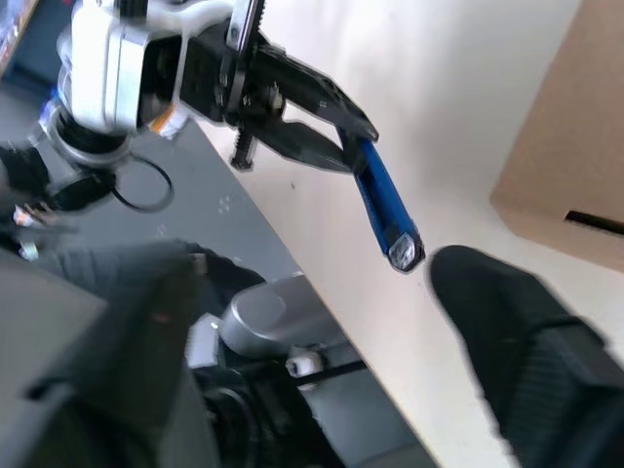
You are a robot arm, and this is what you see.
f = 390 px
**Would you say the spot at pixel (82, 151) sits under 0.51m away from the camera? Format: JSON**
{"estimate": true}

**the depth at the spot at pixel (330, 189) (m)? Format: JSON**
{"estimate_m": 0.304}

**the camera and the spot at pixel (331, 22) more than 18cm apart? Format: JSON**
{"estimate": true}

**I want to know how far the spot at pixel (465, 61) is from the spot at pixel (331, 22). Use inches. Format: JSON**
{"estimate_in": 5.8}

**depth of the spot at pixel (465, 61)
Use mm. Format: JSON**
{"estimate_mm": 256}

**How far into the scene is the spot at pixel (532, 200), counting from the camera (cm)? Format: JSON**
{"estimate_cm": 15.0}

